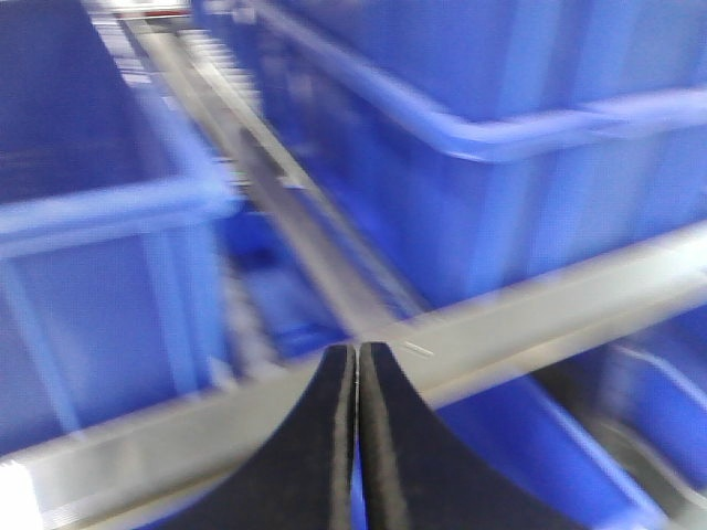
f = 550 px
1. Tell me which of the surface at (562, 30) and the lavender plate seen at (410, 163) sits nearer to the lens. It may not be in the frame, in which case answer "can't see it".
can't see it
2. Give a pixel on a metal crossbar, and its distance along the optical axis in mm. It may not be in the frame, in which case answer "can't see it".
(529, 319), 517 millimetres
